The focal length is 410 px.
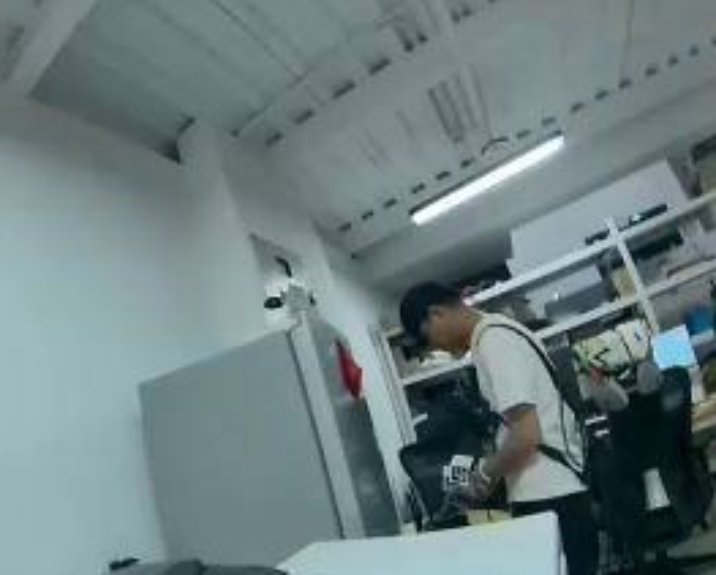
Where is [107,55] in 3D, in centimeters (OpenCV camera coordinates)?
(-99.3, -107.6, 149.3)

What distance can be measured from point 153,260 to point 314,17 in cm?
135.3

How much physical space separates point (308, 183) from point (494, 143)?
129.1cm

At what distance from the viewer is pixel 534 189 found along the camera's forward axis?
3.85m

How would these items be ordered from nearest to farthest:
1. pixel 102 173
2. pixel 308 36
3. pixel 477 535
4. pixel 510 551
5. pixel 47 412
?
pixel 510 551 < pixel 477 535 < pixel 47 412 < pixel 102 173 < pixel 308 36

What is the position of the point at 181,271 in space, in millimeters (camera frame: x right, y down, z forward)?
(-732, -87, 1633)

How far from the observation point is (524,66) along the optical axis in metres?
2.69

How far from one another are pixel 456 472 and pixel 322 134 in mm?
1910

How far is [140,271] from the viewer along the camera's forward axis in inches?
55.24

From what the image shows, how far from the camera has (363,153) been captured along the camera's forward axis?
301.1 centimetres

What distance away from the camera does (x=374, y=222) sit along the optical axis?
12.985ft

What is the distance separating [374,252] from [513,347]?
9.962 feet

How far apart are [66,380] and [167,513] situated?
48.4cm

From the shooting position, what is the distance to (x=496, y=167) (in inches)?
116.16

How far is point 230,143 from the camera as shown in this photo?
216.7 cm

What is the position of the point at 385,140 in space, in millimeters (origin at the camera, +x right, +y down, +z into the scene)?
(216, -1013, 2953)

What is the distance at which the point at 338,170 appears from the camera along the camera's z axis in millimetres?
3092

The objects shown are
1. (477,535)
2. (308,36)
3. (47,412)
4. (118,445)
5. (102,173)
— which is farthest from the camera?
(308,36)

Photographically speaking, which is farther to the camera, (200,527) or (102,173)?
(102,173)

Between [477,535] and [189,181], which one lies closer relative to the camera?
[477,535]

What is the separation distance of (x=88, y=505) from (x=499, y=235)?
4.11 meters

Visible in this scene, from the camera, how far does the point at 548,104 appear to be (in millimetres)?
3189
